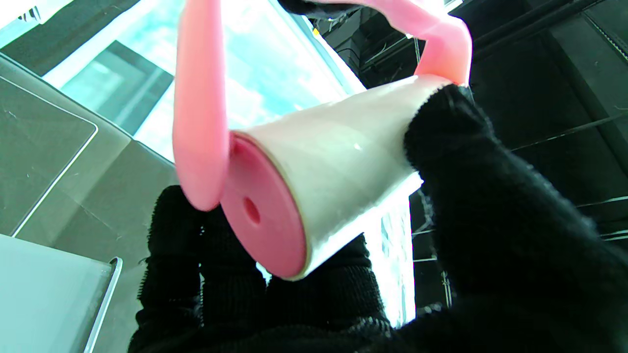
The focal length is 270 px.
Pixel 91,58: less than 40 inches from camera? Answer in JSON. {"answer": true}
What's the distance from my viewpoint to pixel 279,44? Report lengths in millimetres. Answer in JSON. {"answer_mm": 898}
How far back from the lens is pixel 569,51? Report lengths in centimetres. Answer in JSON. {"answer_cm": 235.7}
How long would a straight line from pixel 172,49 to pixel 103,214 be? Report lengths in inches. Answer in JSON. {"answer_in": 16.0}
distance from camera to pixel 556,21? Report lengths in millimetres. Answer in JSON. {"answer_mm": 2458}
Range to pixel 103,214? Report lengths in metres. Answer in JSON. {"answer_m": 0.412}
